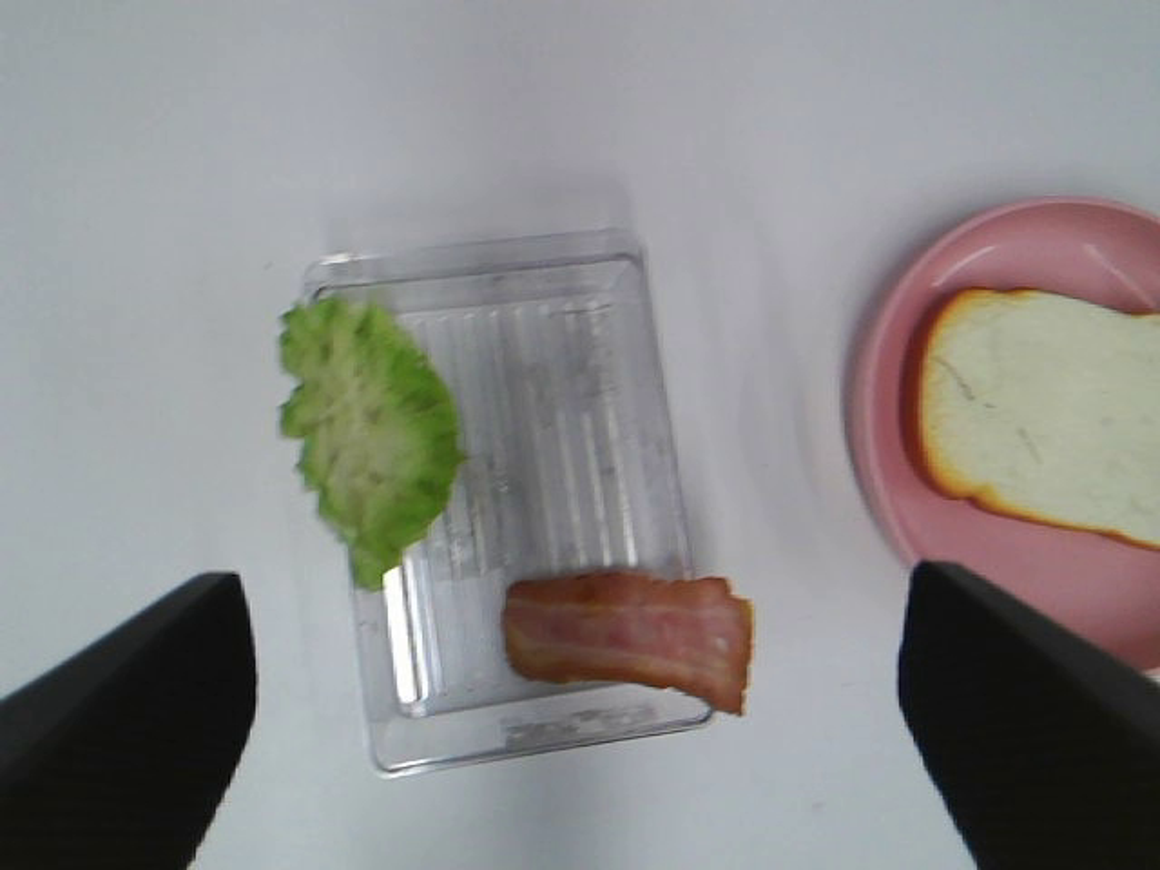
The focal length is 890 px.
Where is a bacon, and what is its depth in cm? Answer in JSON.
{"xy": [626, 626], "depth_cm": 38.2}
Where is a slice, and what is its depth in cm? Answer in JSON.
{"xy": [1037, 421], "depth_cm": 39.2}
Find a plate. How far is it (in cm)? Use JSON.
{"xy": [1090, 249], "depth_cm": 41.9}
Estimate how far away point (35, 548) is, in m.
0.364
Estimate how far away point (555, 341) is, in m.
0.396
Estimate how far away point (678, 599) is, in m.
0.360
